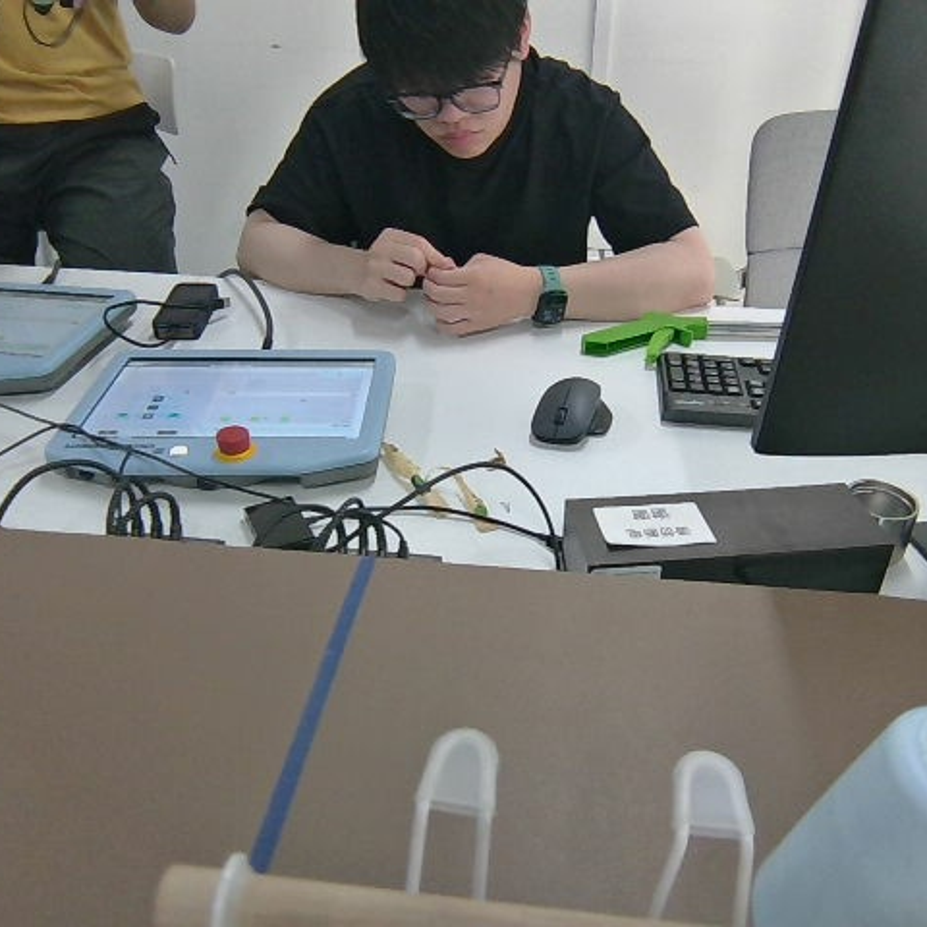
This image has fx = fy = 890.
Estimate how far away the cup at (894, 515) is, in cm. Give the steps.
Physical size ~ 5.7 cm
Edge pixels: (874, 479), (909, 541)
Size in pixels = sqrt((909 - 874)**2 + (541 - 479)**2) = 71 px
Depth = focal length * physical size / size in pixels = 890 * 5.7 / 71 = 71.5 cm
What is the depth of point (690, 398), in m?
0.92
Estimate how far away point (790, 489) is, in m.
0.70
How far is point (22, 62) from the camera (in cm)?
138.4
